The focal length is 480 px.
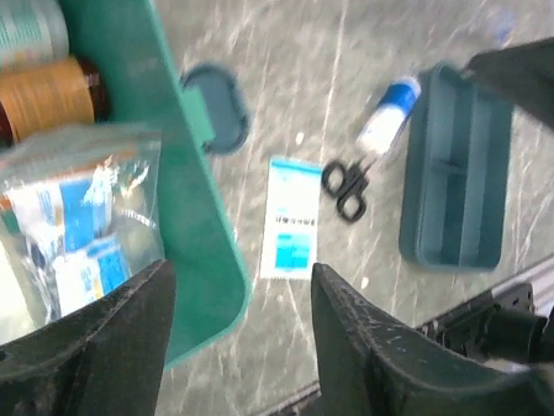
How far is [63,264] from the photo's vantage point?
0.794 feet

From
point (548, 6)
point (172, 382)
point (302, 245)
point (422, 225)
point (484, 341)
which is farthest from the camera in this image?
point (548, 6)

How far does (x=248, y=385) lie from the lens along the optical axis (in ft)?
1.33

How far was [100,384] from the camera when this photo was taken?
8.0 centimetres

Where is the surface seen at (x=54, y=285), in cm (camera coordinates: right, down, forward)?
(-11.4, 4.0, 24.2)

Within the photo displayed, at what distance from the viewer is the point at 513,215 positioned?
64.6 cm

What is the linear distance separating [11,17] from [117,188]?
10.9 centimetres

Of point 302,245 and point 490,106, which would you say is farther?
point 490,106

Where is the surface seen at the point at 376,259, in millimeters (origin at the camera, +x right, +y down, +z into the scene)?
(101, 52, 492)

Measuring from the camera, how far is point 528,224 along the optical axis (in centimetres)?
67.0

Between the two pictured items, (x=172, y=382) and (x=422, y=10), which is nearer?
(x=172, y=382)

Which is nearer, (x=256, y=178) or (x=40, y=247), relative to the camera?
(x=40, y=247)

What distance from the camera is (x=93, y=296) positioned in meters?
0.25

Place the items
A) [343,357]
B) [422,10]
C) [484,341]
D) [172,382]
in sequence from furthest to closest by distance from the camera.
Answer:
1. [484,341]
2. [422,10]
3. [172,382]
4. [343,357]

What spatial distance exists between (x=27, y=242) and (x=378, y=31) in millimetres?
389

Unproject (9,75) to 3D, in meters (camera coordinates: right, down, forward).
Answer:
(-0.147, -0.072, 0.258)

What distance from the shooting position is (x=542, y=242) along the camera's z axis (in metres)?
0.69

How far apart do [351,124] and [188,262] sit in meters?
0.24

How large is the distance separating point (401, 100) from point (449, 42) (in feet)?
0.48

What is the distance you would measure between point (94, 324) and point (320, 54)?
0.39 meters

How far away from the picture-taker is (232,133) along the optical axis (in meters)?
0.26

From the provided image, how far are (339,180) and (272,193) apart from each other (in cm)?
8.1

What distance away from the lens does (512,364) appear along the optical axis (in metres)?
0.59
